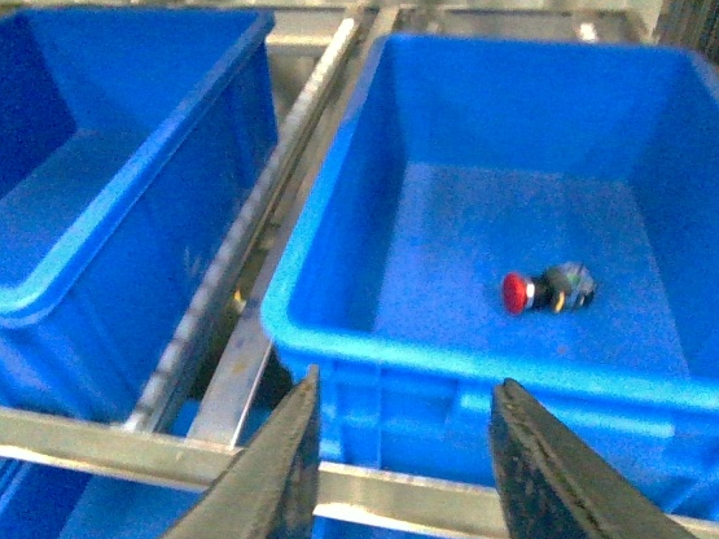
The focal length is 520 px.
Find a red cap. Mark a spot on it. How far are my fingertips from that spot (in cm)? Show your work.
Where the fingertips would meet: at (403, 395), depth ≈ 10.0 cm
Red cap: at (514, 285), depth ≈ 49.2 cm
Ahead = object depth - fingertip depth = 49.2 - 10.0 = 39.2 cm
Right of the fingertips ≈ 13.7 cm
Down from the fingertips ≈ -1.6 cm
Total distance = √(ahead² + right² + down²) = √(39.2² + 13.7² + (-1.6)²) = 41.6 cm
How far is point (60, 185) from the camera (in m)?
0.697
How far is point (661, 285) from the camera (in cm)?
51.8
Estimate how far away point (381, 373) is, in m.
0.291
